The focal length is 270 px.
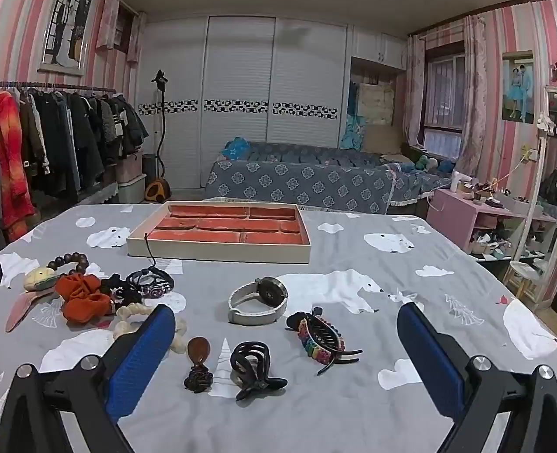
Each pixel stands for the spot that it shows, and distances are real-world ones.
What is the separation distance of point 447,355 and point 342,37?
418.0 cm

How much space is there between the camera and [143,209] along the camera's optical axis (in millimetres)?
674

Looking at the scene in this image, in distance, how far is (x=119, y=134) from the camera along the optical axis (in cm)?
204.7

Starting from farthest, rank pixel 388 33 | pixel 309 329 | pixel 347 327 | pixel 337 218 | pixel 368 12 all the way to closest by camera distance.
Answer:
1. pixel 388 33
2. pixel 368 12
3. pixel 337 218
4. pixel 347 327
5. pixel 309 329

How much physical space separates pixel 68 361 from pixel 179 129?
12.348ft

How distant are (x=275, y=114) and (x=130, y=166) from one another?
2.016 meters

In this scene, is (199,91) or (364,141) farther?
(364,141)

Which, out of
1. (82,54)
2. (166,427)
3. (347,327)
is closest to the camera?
(166,427)

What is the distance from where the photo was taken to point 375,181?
1.830 m

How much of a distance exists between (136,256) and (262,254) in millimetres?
234

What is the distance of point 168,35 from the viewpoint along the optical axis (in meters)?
2.887

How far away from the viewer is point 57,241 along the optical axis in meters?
0.454

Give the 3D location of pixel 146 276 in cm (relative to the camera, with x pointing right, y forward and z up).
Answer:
(-21.3, 39.3, -7.9)

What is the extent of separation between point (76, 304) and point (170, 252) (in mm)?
207

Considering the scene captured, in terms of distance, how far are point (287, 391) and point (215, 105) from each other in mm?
3757

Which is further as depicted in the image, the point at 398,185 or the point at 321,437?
the point at 398,185

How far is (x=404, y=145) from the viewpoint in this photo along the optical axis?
3438 millimetres

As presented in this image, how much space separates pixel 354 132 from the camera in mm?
3636

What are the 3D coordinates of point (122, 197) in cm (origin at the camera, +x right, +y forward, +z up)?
(-178.5, 271.4, 33.8)

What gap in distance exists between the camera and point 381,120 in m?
3.667

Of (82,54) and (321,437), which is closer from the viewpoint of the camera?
(321,437)

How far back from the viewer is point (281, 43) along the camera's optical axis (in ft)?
10.203

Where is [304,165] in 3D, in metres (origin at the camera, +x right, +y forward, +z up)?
(0.174, 1.770, 0.404)
